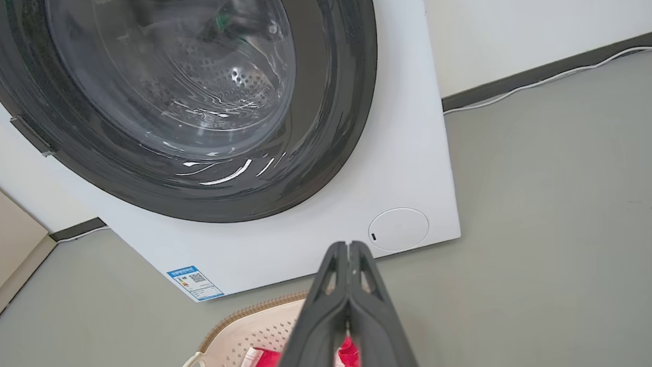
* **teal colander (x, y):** teal colander not visible
